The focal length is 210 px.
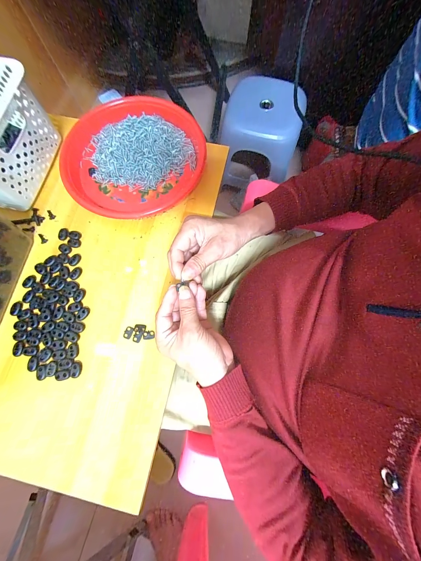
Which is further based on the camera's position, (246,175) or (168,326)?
(246,175)

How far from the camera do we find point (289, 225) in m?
0.384

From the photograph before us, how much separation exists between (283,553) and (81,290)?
0.407 meters

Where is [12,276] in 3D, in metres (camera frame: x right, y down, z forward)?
(-0.324, -0.006, 0.343)

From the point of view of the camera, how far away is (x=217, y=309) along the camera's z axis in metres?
0.371

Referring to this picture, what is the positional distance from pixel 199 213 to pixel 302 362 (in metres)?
0.284

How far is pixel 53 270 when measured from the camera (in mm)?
346

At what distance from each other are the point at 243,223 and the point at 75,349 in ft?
1.031

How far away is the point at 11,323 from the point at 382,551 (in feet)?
1.562

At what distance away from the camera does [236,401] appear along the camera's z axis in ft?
0.819

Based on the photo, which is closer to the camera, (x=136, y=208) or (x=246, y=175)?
(x=136, y=208)

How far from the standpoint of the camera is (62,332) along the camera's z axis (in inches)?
12.71

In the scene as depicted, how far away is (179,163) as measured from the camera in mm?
388

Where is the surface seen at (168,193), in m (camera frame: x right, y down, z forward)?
(-0.076, -0.158, 0.378)

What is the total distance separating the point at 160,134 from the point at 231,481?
0.533 m

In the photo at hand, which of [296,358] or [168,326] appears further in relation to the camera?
[168,326]

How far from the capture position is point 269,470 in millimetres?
238

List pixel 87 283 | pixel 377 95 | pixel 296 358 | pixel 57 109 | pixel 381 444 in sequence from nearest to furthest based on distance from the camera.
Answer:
1. pixel 381 444
2. pixel 296 358
3. pixel 87 283
4. pixel 377 95
5. pixel 57 109

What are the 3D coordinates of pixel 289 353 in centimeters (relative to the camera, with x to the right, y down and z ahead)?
(8.7, 8.1, 23.1)

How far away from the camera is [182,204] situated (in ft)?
1.236

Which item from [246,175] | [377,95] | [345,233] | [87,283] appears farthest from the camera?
[246,175]

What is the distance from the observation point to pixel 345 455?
0.534ft

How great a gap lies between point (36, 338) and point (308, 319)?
390 mm
